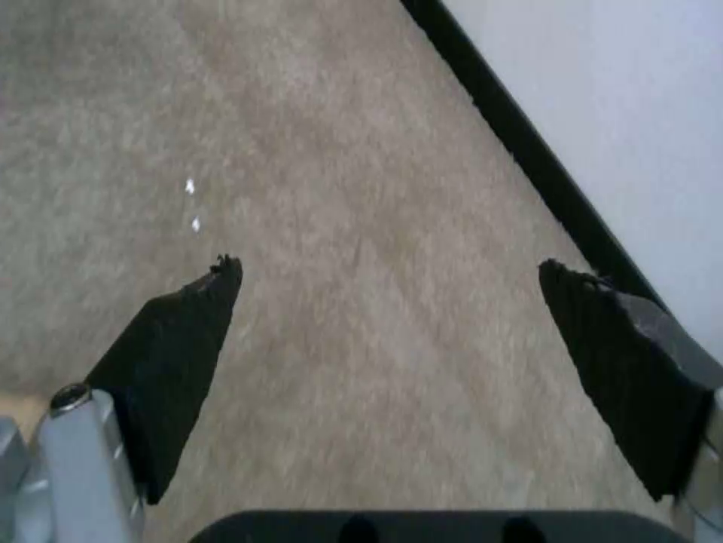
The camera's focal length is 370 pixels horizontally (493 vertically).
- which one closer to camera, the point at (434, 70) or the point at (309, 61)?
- The point at (309, 61).
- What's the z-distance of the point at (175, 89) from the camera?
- About 32.3cm.
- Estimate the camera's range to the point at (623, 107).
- About 49.3cm.
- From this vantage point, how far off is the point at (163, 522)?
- About 20.3cm.
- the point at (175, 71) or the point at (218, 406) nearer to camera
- The point at (218, 406).
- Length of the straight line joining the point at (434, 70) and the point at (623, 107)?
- About 26.8cm.
